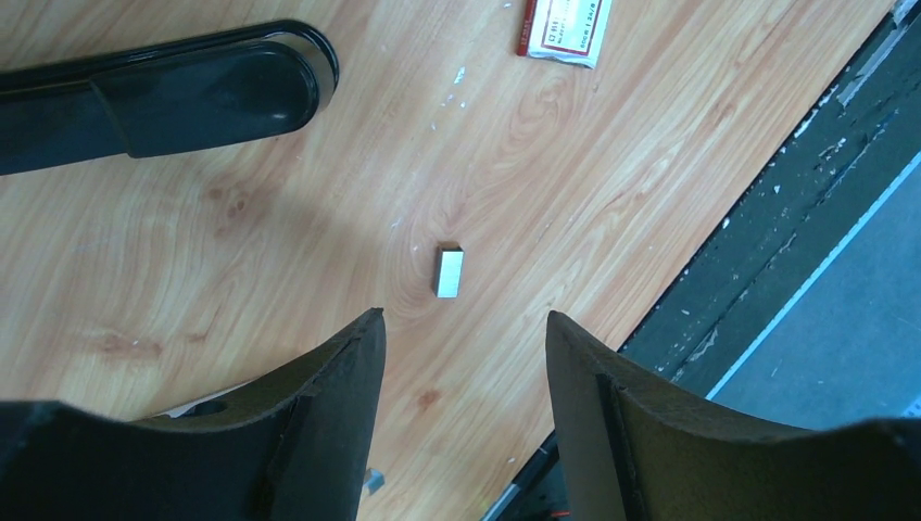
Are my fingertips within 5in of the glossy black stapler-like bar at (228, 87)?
yes
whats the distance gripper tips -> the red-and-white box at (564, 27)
152mm
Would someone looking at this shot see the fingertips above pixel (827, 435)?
yes
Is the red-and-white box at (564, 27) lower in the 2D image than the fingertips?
no
